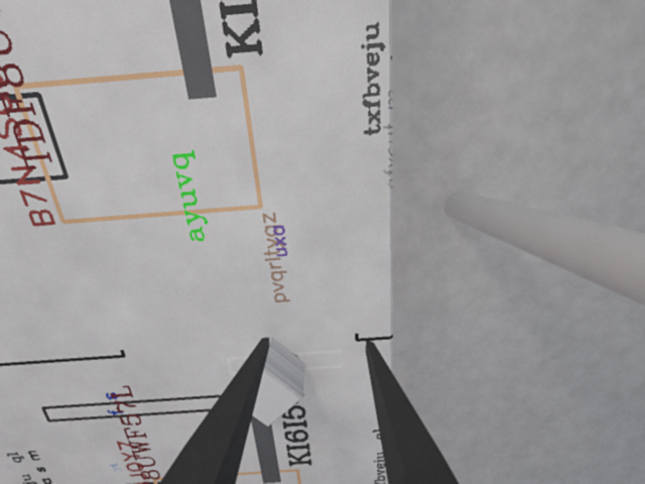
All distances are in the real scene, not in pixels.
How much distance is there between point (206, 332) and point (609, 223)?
1.26 m

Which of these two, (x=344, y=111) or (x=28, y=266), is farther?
(x=28, y=266)

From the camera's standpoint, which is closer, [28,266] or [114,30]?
[114,30]

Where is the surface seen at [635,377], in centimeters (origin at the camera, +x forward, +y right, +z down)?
(109.1, 123.7, 53.6)

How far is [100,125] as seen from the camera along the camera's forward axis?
147mm

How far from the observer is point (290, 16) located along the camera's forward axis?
134mm

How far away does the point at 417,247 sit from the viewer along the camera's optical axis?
92.9cm

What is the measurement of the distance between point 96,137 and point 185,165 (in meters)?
0.05

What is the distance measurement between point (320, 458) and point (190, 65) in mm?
280

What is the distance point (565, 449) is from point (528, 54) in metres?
1.56

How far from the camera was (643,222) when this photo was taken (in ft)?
2.98

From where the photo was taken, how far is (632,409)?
1.14 metres

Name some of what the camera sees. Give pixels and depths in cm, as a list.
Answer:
- block (279, 383): 15.9 cm

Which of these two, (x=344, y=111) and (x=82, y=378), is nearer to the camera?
(x=344, y=111)

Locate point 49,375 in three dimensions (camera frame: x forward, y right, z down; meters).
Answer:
(0.194, -0.191, 0.094)

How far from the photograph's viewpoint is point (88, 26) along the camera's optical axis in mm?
135

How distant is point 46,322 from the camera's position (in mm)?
181

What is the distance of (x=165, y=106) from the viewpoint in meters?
0.14
